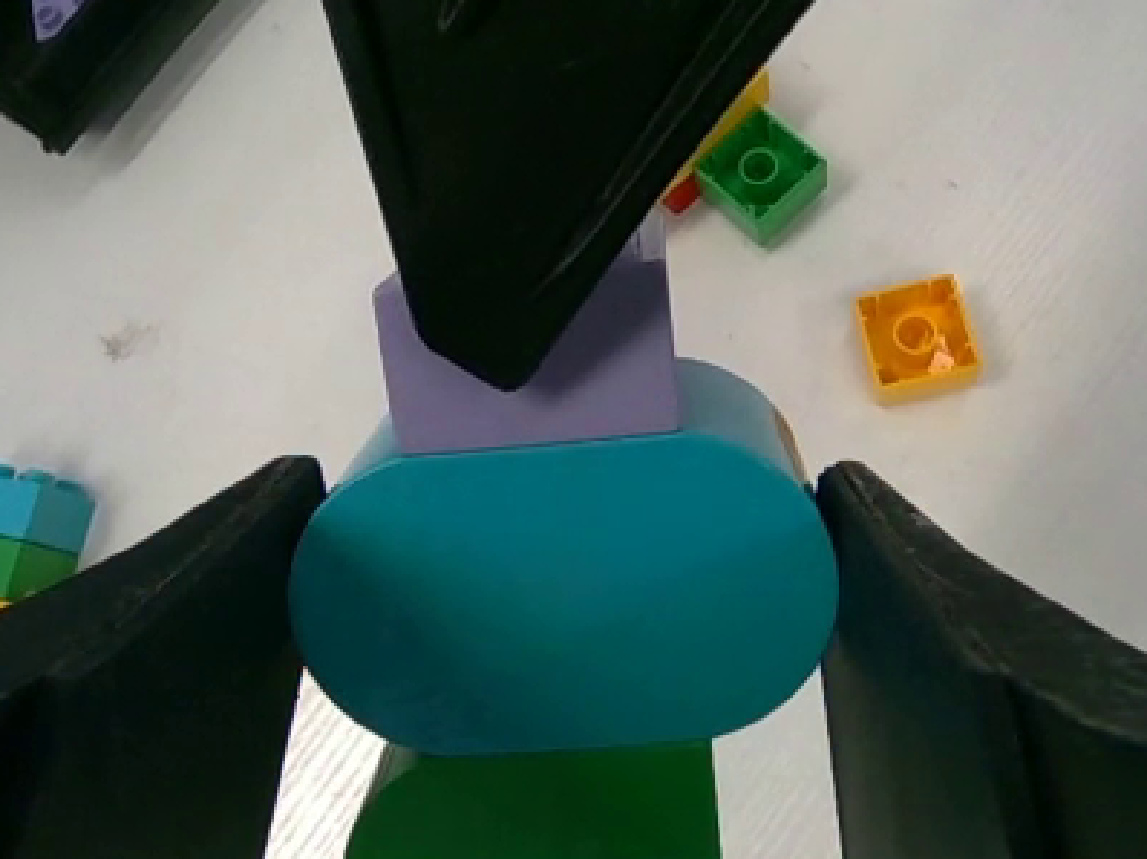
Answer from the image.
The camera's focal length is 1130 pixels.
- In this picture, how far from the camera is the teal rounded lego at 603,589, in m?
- 0.124 meters, roughly.
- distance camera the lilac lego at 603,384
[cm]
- Approximately 11.9 centimeters.
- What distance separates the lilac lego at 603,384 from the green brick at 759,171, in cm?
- Somewhere around 27.3 centimeters.
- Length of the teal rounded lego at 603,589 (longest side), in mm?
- Maybe 59 millimeters.
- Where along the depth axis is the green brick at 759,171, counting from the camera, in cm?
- Roughly 37.8 centimeters from the viewpoint.
